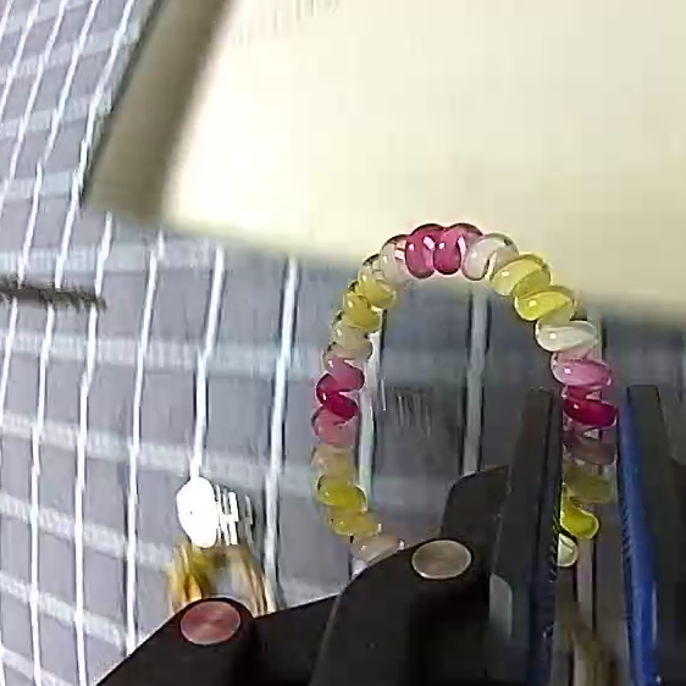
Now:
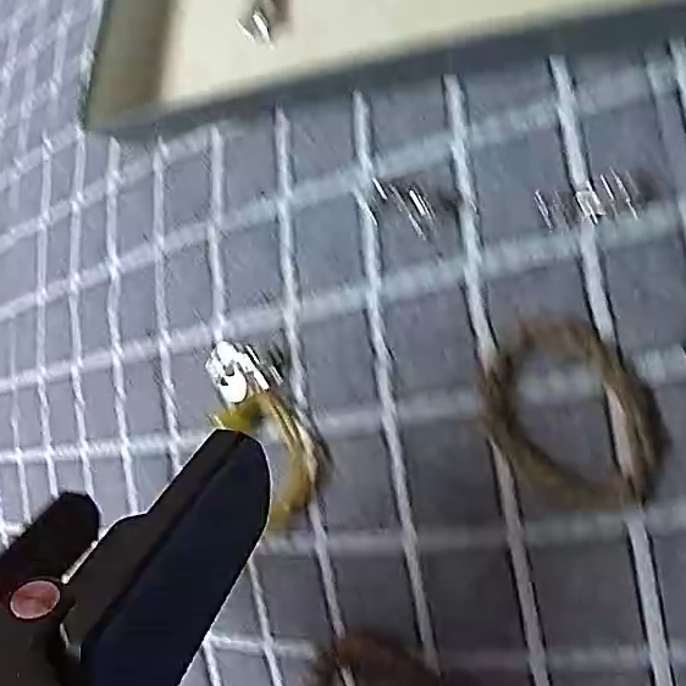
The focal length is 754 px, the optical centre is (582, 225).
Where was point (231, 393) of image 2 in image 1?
[198, 536]
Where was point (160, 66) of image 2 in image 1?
[172, 150]
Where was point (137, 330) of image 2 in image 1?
[107, 423]
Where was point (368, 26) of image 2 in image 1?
[400, 204]
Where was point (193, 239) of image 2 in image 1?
[179, 361]
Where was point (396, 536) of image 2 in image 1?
out of view
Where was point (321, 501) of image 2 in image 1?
hidden
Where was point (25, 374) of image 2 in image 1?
out of view
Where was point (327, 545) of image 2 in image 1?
out of view
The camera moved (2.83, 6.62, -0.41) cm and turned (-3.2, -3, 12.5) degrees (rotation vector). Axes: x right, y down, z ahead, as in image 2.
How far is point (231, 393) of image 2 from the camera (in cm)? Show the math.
Match in image 1: (198, 536)
Lens distortion: too large to triangulate
Depth by eye ≈ 26.5 cm
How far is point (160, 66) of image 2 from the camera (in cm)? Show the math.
Match in image 1: (172, 150)
Lens distortion: too large to triangulate
Depth by eye ≈ 31.5 cm
